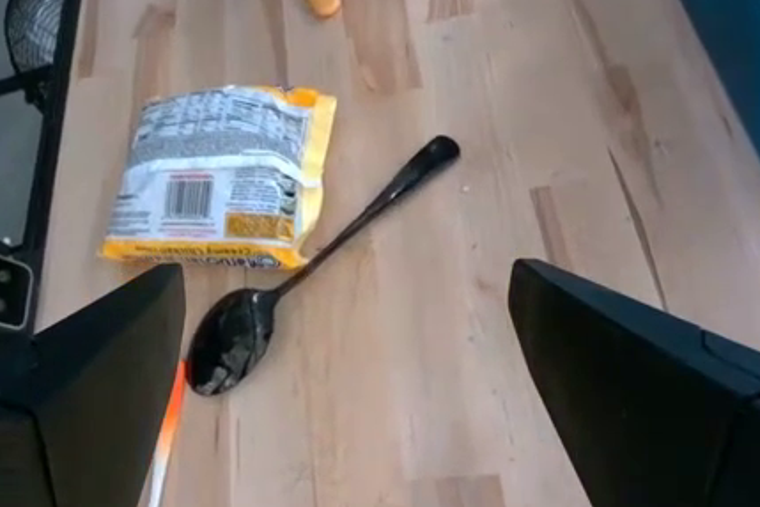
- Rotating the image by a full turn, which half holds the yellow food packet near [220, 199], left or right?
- Left.
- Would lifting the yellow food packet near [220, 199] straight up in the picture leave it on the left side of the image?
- Yes.
